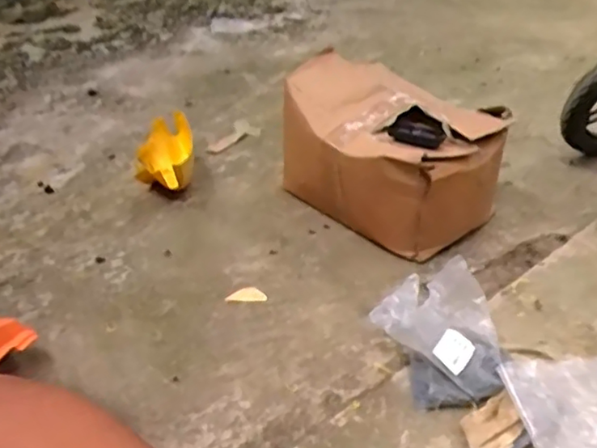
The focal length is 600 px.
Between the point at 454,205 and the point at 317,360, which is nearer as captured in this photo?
the point at 317,360

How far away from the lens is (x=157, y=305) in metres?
1.12

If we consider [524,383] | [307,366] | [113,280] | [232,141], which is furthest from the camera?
[232,141]

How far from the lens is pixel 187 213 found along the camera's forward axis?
136.7cm

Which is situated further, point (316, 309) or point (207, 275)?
point (207, 275)

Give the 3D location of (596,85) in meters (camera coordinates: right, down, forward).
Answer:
(0.650, -0.303, 1.305)

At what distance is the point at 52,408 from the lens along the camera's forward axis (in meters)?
0.26

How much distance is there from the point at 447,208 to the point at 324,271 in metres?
0.27

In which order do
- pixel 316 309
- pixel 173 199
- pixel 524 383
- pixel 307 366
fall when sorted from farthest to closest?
1. pixel 173 199
2. pixel 316 309
3. pixel 307 366
4. pixel 524 383

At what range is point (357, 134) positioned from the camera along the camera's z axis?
1.18m

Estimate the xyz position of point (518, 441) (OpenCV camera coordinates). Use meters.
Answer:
(0.298, 0.294, 0.811)

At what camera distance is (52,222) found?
1.34 meters

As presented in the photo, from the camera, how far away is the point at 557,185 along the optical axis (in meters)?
1.43

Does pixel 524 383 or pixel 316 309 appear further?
pixel 316 309

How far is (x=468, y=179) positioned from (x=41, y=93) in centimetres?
162.2

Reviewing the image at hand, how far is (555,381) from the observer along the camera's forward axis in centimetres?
89.0

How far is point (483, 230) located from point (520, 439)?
0.54 m

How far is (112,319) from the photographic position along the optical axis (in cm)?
110.8

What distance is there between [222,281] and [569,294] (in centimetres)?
64.8

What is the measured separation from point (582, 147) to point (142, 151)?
1.12 meters

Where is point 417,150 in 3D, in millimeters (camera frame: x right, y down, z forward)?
(220, -135, 1103)

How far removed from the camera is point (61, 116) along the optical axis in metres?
2.06

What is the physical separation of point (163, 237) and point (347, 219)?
15.77 inches
